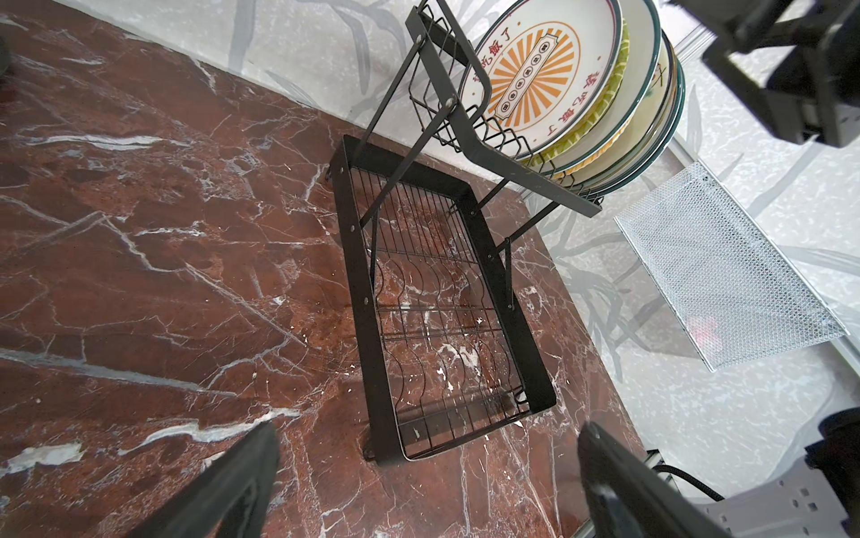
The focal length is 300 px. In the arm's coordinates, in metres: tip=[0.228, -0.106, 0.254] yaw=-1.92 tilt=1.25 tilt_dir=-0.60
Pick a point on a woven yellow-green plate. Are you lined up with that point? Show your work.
Woven yellow-green plate: at (580, 129)
Going straight down, the gripper lands at: (252, 499)
Offset right in the image: about 0.141 m
Offset up in the image: about 0.258 m
Image right, in the arm's axes = (cos(yaw), sin(yaw)) = (cos(-1.92), sin(-1.92)) = (-0.342, -0.940)
Image up, in the arm's axes = (-sin(yaw), cos(yaw)) = (0.940, -0.342)
Move = offset right * image right + offset up * image up = 0.141 * (-0.342, -0.940) + 0.258 * (0.940, -0.342) = (0.194, -0.221) m
New position = tip + move = (0.228, -0.106) + (0.194, -0.221) = (0.422, -0.327) m
Distance to move = sqrt(0.194^2 + (-0.221)^2) = 0.294 m
Lined up (within 0.02 m)? 0.294 >= 0.02, so no
